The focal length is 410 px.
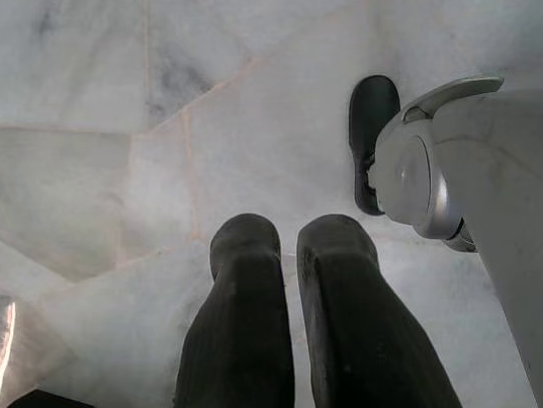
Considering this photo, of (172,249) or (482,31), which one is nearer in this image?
(482,31)

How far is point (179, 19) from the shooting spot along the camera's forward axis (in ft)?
1.866

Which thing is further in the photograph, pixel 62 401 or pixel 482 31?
pixel 62 401

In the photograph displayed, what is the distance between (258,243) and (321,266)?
1.6 centimetres

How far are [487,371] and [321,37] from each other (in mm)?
546

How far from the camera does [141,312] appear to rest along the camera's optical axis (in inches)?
26.81

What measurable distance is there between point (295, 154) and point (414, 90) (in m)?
0.180

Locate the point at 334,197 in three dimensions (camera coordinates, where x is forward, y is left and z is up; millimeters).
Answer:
(599, -90, 9)

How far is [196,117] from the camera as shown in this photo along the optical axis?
1.958 ft

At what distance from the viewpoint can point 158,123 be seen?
0.603 m

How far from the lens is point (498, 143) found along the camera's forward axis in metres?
0.165

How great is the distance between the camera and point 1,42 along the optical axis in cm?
59.6

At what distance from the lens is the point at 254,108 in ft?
1.922

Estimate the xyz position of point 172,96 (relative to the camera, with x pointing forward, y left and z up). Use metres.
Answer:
(0.591, 0.143, 0.154)

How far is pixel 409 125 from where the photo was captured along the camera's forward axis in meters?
0.281

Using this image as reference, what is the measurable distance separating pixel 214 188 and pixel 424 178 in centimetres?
40.2

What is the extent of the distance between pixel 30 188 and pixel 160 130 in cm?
24.4

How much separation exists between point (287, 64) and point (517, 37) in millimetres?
292

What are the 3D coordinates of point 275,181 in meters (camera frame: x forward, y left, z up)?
(0.599, -0.006, 0.032)

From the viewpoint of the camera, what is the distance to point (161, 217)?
2.080ft

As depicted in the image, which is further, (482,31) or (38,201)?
(38,201)
